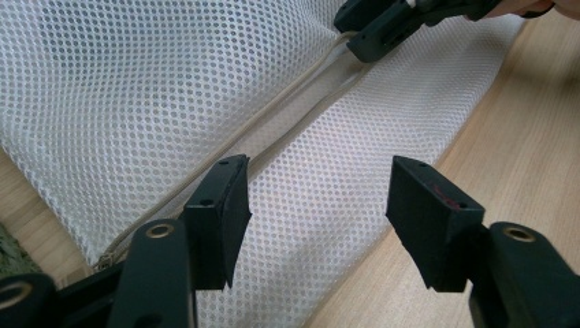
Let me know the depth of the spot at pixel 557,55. 11.1 in.
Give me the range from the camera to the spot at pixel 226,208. 3.1 in.
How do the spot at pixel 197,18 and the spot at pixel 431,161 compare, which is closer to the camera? The spot at pixel 197,18.
